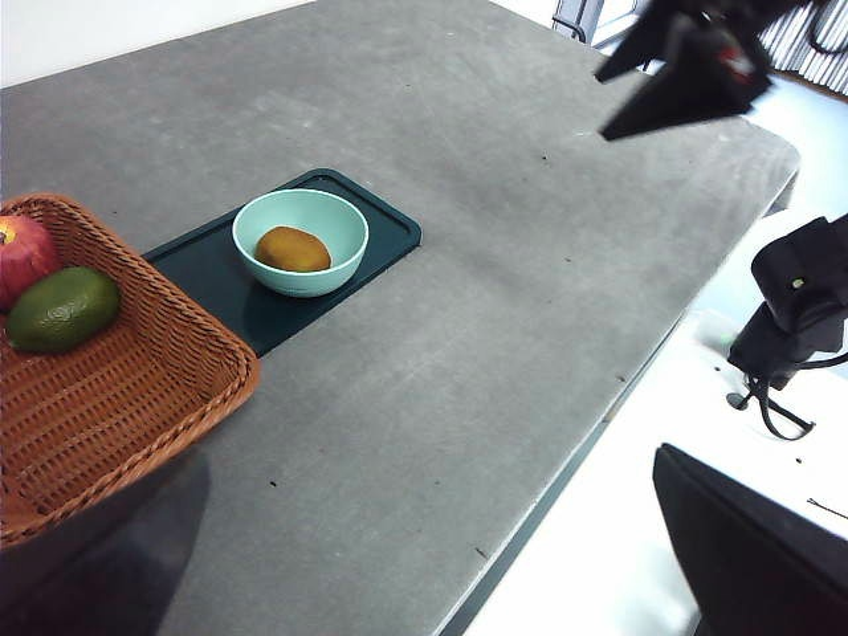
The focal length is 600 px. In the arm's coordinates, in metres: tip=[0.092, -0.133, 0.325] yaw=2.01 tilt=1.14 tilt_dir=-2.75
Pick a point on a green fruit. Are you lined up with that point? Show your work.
Green fruit: at (60, 308)
Spot straight below the gripper: below the picture
Offset right in the picture ~ -0.255 m
Offset up in the picture ~ 0.258 m
Picture right, in the arm's axes = (cos(yaw), sin(yaw)) = (cos(2.01), sin(2.01)) = (-0.425, 0.905)
Picture up, in the arm's axes = (-sin(yaw), cos(yaw)) = (-0.905, -0.425)
Move = offset right * picture right + offset up * picture up = -0.255 * (-0.425, 0.905) + 0.258 * (-0.905, -0.425) = (-0.125, -0.340) m
New position = tip + move = (0.092, -0.133) + (-0.125, -0.340) = (-0.033, -0.473) m
Distance to move = sqrt((-0.125)**2 + (-0.340)**2) = 0.362 m
Lined up (within 0.02 m)? 0.362 >= 0.02, so no
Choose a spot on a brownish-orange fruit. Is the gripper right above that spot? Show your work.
Brownish-orange fruit: at (294, 249)
Spot straight below the gripper: below the picture
Offset right in the picture ~ -0.101 m
Offset up in the picture ~ 0.361 m
Picture right, in the arm's axes = (cos(yaw), sin(yaw)) = (cos(2.01), sin(2.01)) = (-0.425, 0.905)
Picture up, in the arm's axes = (-sin(yaw), cos(yaw)) = (-0.905, -0.425)
Move = offset right * picture right + offset up * picture up = -0.101 * (-0.425, 0.905) + 0.361 * (-0.905, -0.425) = (-0.284, -0.245) m
New position = tip + move = (0.092, -0.133) + (-0.284, -0.245) = (-0.192, -0.378) m
Distance to move = sqrt((-0.284)**2 + (-0.245)**2) = 0.375 m
Lined up (within 0.02 m)? 0.375 >= 0.02, so no
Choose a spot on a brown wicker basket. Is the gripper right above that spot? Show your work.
Brown wicker basket: at (118, 383)
Spot straight below the gripper: below the picture
Offset right in the picture ~ -0.216 m
Offset up in the picture ~ 0.230 m
Picture right, in the arm's axes = (cos(yaw), sin(yaw)) = (cos(2.01), sin(2.01)) = (-0.425, 0.905)
Picture up, in the arm's axes = (-sin(yaw), cos(yaw)) = (-0.905, -0.425)
Move = offset right * picture right + offset up * picture up = -0.216 * (-0.425, 0.905) + 0.230 * (-0.905, -0.425) = (-0.116, -0.293) m
New position = tip + move = (0.092, -0.133) + (-0.116, -0.293) = (-0.024, -0.426) m
Distance to move = sqrt((-0.116)**2 + (-0.293)**2) = 0.315 m
Lined up (within 0.02 m)? 0.315 >= 0.02, so no
